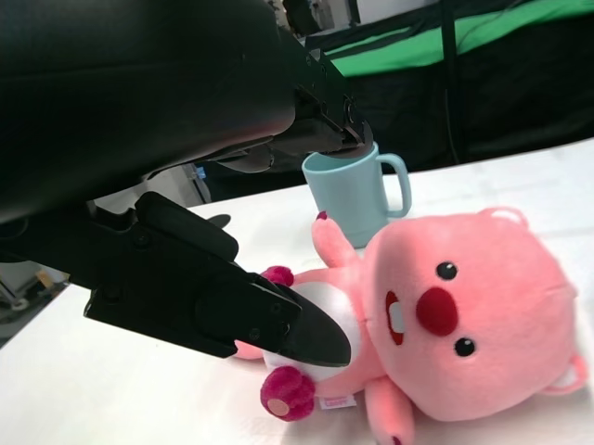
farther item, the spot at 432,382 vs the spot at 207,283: the spot at 432,382
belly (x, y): 338,310
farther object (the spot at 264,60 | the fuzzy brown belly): not in view
